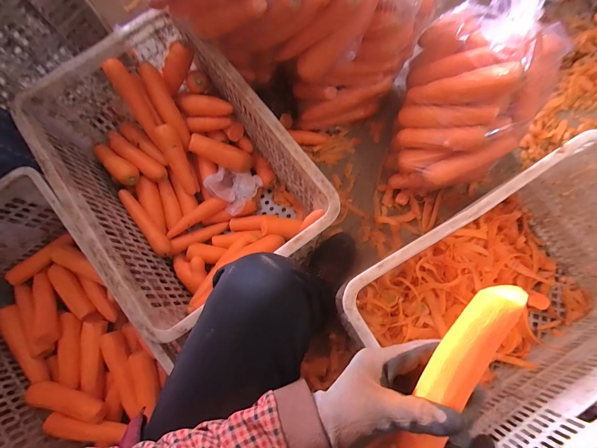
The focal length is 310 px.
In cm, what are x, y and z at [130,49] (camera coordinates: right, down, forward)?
(-31.5, -32.6, 57.7)

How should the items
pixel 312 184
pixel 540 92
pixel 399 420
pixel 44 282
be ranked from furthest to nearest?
pixel 44 282
pixel 540 92
pixel 312 184
pixel 399 420

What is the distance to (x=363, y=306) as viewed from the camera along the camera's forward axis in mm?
663

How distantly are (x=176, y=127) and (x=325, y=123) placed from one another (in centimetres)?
33.7

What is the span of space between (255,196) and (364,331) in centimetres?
41.3

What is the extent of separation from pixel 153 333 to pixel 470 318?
41.4 cm

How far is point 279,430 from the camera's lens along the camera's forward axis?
0.27m

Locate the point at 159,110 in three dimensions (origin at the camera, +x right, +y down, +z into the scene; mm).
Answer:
(-287, -234, 636)

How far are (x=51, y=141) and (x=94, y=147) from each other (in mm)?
168

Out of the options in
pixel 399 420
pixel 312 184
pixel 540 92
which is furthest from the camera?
pixel 540 92

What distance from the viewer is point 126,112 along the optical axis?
2.144ft

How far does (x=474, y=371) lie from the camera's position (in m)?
0.24

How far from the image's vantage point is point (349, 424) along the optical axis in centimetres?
26.2

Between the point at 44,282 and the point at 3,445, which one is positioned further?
the point at 44,282

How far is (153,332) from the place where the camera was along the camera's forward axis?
1.471 feet

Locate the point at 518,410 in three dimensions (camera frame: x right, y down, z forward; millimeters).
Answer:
(380, 321, 531)

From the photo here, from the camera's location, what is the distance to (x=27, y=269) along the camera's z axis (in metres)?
0.65

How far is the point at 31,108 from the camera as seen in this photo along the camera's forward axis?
520 millimetres

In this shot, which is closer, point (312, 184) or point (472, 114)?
point (312, 184)

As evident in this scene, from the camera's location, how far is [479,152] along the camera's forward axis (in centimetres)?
62.1

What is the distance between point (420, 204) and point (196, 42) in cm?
59.3

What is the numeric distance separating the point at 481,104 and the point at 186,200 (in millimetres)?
629

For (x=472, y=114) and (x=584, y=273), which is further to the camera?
(x=584, y=273)
